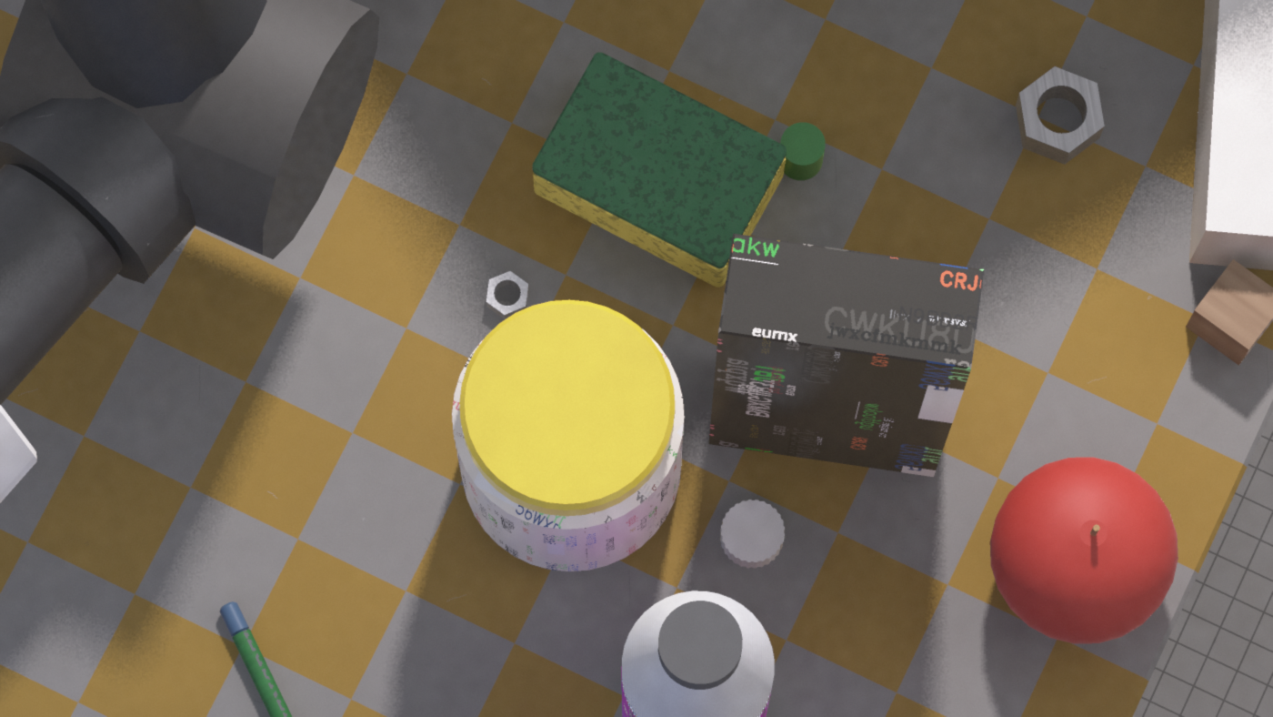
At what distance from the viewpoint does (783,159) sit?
1.599 metres

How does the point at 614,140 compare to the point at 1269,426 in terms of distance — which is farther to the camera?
the point at 1269,426

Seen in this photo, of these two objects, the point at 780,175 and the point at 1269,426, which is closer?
the point at 780,175

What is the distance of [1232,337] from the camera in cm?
158.7

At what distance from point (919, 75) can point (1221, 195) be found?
0.141 m

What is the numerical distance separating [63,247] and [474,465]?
0.175 meters

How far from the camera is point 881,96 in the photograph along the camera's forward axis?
163.9 centimetres

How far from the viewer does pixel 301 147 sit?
1485 millimetres

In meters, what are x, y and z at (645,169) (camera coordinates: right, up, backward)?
(0.003, 0.076, -1.594)

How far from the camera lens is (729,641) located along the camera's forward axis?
4.632 ft

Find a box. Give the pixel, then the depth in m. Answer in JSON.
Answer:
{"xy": [842, 354], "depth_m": 1.430}

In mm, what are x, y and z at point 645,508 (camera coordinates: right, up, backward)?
(3, -57, -1520)

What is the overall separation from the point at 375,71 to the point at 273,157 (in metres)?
0.186

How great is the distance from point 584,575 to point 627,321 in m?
0.135

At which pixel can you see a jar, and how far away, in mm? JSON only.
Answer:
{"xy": [569, 435], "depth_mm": 1491}

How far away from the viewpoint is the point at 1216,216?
1.576 meters

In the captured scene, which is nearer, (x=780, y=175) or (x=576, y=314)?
(x=576, y=314)

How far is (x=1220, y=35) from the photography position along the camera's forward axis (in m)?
1.594

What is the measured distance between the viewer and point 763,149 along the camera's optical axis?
5.237 ft
